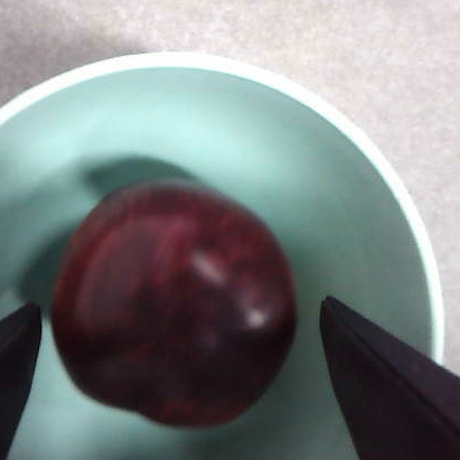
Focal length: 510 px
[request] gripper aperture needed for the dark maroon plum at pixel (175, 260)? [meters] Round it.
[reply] 0.06 m
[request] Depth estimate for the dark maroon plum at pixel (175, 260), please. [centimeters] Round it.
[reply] 11 cm
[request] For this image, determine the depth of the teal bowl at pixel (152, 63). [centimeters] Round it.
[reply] 11 cm
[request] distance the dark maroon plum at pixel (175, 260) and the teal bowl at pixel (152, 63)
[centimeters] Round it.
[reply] 4 cm
